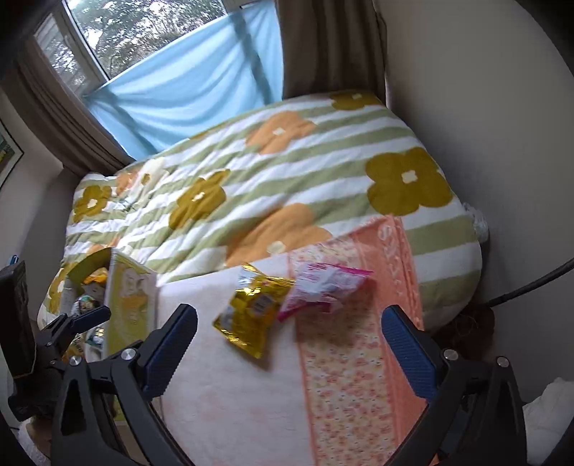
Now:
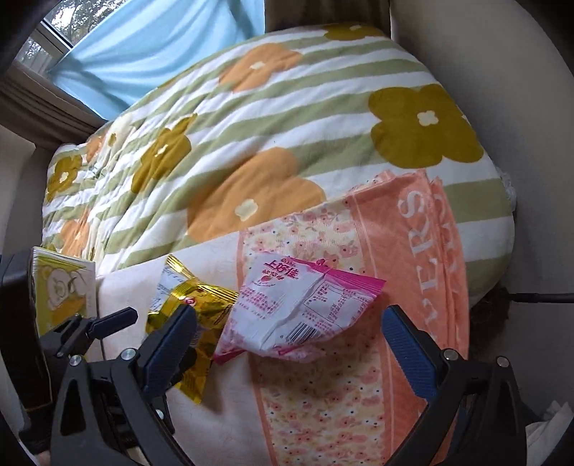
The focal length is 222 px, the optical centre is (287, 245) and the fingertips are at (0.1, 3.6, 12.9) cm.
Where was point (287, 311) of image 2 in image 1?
[325, 280]
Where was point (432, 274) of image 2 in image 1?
[397, 265]
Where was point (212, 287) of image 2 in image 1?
[276, 278]
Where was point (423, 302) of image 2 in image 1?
[394, 282]
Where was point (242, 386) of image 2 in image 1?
[289, 343]
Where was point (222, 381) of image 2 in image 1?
[275, 342]
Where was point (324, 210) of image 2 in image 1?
[337, 239]
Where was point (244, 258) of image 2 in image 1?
[292, 266]
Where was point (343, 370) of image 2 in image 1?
[353, 325]
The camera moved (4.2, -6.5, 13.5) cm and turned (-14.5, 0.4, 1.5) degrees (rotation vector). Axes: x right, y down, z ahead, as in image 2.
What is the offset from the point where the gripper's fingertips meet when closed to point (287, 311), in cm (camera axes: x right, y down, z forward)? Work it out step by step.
Same point in image 1: (325, 280)
Lens distortion: small
With the camera's turn undone = (325, 280) rotated by (14.5, -0.4, -1.5) degrees = (323, 222)
Parallax in y = 222 - 311 = -89 px
Pixels from centre = 222 - 245 = -23 px
Depth = (focal length * move down - pixels from centre * move ahead) / parallax = (222 * (-6.5) - (-23) * 13.5) / (-89) = (-1443 - (-310.5)) / (-89) = -1132.5 / (-89) = 12.7 cm
Right of the camera = (x - centre x) * depth / focal length = (287 - 287) * 12.7 / 222 = 0.0 cm
Down from the camera = (y - centre y) * depth / focal length = (311 - 245) * 12.7 / 222 = 3.8 cm
Offset = (right, down, depth) - fingertips = (0.0, 3.8, 12.7) - (0.1, 3.6, 12.9) = (-0.1, 0.2, -0.2) cm
Would closing now pinch that exact spot? yes
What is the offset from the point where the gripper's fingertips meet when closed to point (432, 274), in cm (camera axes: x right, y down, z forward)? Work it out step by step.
Same point in image 1: (397, 265)
Lens distortion: noticeable, but triangulation still works here
With the camera's turn undone = (397, 265) rotated by (14.5, -0.4, -1.5) degrees = (396, 206)
Parallax in y = 206 - 274 = -68 px
Pixels from centre = 206 - 245 = -39 px
Depth = (focal length * move down - pixels from centre * move ahead) / parallax = (222 * (-6.5) - (-39) * 13.5) / (-68) = (-1443 - (-526.5)) / (-68) = -916.5 / (-68) = 13.5 cm
Right of the camera: about 10.6 cm
Down from the camera: about 2.1 cm
Offset = (right, down, depth) - fingertips = (10.6, 2.1, 13.5) - (0.1, 3.6, 12.9) = (10.5, -1.5, 0.6) cm
Would closing now pinch that exact spot? no
